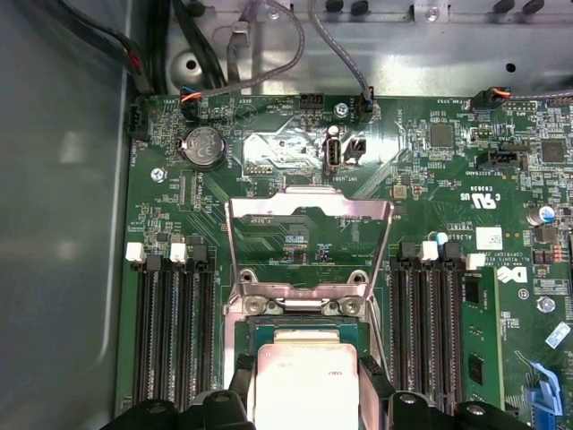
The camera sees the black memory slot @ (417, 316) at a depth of 17.0 centimetres.
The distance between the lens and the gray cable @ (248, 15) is 20.5 centimetres.
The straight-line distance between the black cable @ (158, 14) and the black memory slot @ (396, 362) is 23.3 centimetres.
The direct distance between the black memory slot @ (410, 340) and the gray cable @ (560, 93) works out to 13.2 centimetres.
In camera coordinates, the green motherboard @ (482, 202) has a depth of 18.0 centimetres.
